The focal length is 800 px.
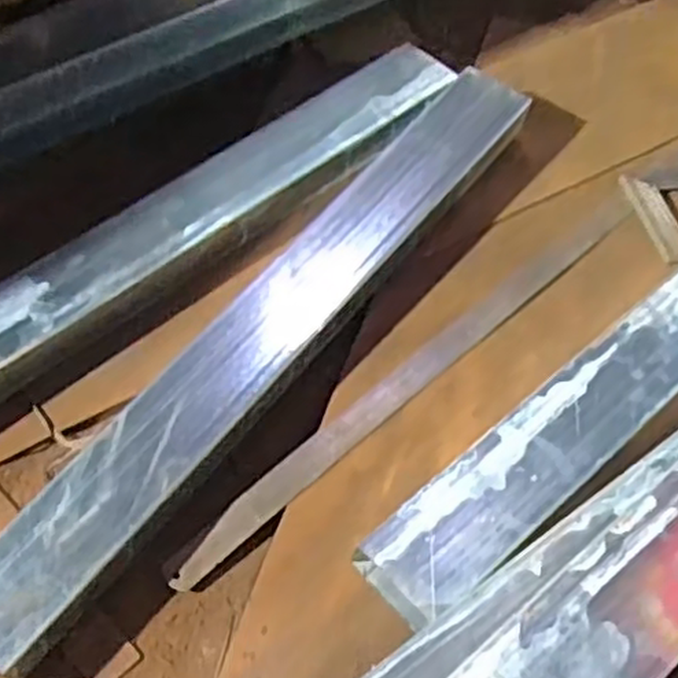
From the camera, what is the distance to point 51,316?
0.86 m

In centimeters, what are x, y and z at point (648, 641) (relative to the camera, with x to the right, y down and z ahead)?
(22.5, 22.2, 58.4)

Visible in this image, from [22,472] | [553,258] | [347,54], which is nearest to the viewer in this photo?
[22,472]

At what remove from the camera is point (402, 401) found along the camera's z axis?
35.23 inches

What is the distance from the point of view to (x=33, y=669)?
0.68 metres

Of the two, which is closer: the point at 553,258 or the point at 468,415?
the point at 468,415

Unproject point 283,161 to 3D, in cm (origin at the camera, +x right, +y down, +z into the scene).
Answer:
(-7.2, -22.0, 102.7)

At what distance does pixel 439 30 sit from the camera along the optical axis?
1318mm

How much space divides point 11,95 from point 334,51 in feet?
1.71

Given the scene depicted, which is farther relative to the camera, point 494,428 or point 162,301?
point 162,301

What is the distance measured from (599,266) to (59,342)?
65.9cm

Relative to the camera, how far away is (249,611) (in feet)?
2.45

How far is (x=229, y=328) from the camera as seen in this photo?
33.35 inches

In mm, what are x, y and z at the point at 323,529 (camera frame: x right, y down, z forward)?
(-16, 192, 788)

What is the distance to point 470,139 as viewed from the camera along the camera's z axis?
1066mm

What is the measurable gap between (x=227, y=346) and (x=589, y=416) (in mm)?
383

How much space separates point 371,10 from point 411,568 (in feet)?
2.96

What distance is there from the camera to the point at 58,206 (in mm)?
1005

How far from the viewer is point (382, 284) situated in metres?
0.94

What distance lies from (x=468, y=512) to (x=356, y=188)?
45.0cm

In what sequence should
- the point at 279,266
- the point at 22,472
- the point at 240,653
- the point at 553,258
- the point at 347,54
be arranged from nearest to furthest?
1. the point at 240,653
2. the point at 22,472
3. the point at 279,266
4. the point at 553,258
5. the point at 347,54

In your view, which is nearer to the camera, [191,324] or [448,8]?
[191,324]

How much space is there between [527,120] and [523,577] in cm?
71.2
